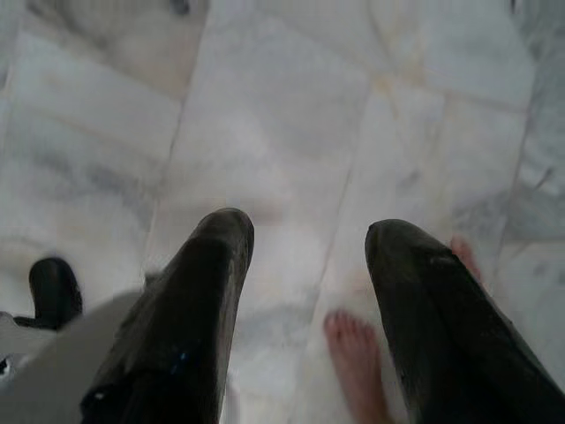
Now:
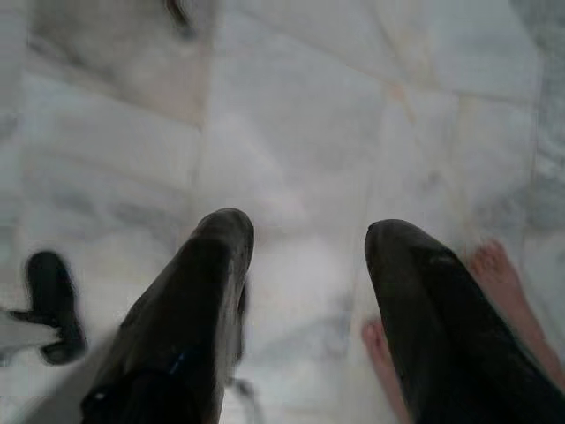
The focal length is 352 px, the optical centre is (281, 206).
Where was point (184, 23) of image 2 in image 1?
[182, 1]
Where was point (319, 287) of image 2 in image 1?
[285, 272]
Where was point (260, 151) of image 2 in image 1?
[241, 130]
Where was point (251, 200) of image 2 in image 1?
[226, 178]
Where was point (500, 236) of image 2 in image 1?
[477, 241]
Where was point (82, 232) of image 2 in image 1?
[56, 191]
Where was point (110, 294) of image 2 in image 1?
[76, 256]
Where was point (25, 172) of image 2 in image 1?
[8, 127]
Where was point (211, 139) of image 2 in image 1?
[193, 113]
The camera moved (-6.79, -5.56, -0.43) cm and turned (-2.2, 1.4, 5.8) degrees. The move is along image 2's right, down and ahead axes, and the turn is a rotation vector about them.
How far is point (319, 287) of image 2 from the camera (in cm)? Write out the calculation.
Same point in image 1: (285, 272)
Lens distortion: small
Corrected for the turn = (285, 272) rotated by (2.2, -1.4, -5.8) degrees = (282, 258)
Parallax in x = 282 − 319 = -37 px
Pixels from centre = 282 − 281 = 1 px
Depth = (focal length × move right − pixels from centre × move ahead) / parallax = (352 × (-6.79) − 1 × (-0.43)) / (-37) = (-2390.08 − (-0.43)) / (-37) = -2389.65 / (-37) = 64.6 cm
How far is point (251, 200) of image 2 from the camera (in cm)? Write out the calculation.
Same point in image 1: (226, 178)
Lens distortion: small
Corrected for the turn = (226, 178) rotated by (2.2, -1.4, -5.8) degrees = (214, 170)
Parallax in x = 214 − 251 = -37 px
Pixels from centre = 214 − 281 = -67 px
Depth = (focal length × move right − pixels from centre × move ahead) / parallax = (352 × (-6.79) − (-67) × (-0.43)) / (-37) = (-2390.08 − 28.81) / (-37) = -2418.89 / (-37) = 65.4 cm
